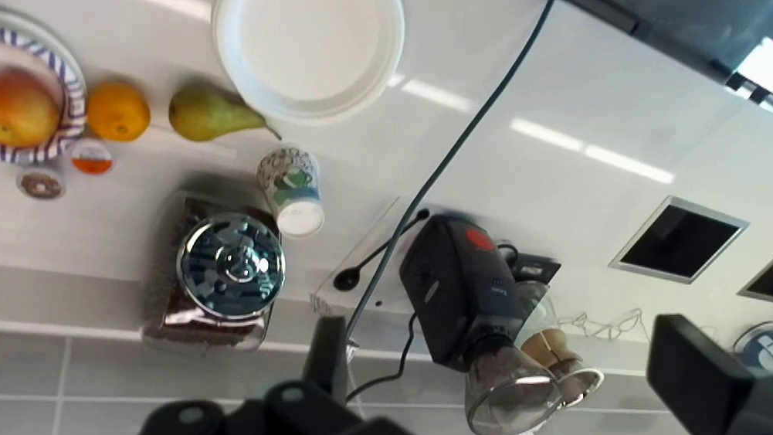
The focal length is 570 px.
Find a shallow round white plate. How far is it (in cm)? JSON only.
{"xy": [310, 39], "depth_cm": 67.9}
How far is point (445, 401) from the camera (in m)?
0.981
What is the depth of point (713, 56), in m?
1.927
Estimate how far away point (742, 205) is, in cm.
115.6
